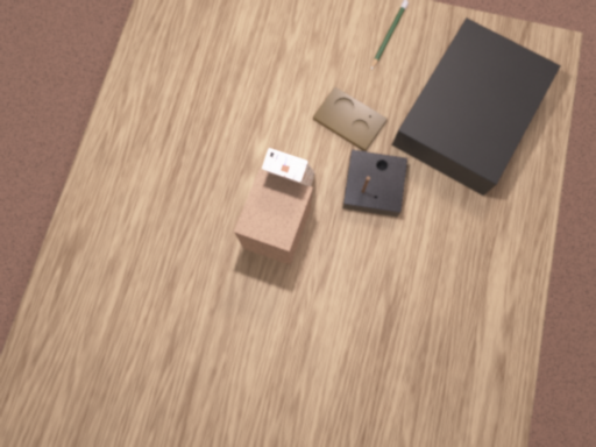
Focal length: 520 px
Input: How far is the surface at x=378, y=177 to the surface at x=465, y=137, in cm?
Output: 14
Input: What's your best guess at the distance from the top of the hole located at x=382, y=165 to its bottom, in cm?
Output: 2
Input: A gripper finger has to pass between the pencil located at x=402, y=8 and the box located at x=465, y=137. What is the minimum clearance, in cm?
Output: 9
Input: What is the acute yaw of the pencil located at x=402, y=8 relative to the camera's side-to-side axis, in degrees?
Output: 63
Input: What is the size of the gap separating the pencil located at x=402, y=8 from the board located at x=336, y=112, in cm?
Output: 6
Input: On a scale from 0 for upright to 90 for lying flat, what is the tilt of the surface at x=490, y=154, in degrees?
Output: 90
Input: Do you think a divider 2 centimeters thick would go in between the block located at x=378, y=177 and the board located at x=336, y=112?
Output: nope
